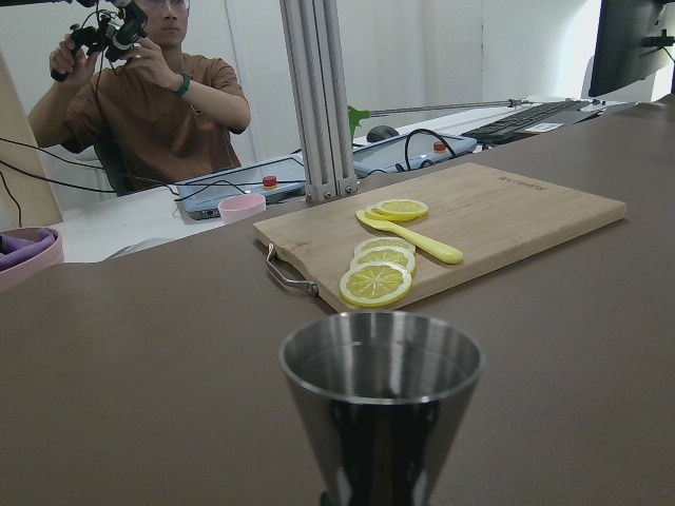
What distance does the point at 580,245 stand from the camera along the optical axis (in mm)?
468

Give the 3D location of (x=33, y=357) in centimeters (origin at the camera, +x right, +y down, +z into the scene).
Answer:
(-25.1, 8.4, 40.2)

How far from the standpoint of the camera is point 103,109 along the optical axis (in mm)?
1406

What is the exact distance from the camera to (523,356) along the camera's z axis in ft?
1.09

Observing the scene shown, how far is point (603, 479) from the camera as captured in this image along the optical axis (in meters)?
0.24

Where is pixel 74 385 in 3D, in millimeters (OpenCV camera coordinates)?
(-195, 96, 362)

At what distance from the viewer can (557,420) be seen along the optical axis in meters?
0.28

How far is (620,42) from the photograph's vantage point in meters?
0.95

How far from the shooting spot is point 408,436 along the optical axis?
0.340 feet

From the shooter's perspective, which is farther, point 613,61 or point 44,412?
point 613,61

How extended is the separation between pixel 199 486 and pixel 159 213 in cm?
86.6

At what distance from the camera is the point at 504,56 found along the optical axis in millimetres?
2378

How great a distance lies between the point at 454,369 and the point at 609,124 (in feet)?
2.95

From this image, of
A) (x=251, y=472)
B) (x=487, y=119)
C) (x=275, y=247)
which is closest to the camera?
(x=251, y=472)

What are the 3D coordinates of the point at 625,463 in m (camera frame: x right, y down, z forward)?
(0.147, 0.106, 0.250)

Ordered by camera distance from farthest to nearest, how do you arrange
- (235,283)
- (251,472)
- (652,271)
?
(235,283), (652,271), (251,472)

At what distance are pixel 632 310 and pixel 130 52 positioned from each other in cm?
110.9

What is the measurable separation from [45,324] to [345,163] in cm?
39.2

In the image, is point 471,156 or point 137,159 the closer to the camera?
point 471,156

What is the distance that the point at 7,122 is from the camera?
97.9cm

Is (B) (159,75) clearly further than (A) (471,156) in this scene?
Yes

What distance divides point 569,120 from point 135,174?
1.22 metres

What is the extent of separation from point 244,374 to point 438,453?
25.9 cm
